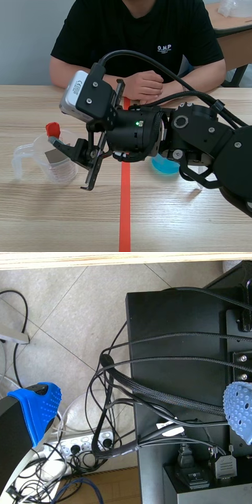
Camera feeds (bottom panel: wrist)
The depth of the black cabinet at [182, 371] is 351mm.
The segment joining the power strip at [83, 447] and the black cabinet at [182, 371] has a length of 623mm.
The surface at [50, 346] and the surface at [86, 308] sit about 204mm from each other.
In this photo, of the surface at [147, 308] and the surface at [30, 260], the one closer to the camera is the surface at [30, 260].
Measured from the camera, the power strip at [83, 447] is 831mm away.
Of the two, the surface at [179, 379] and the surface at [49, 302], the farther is the surface at [49, 302].
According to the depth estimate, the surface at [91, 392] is 744mm from the camera.
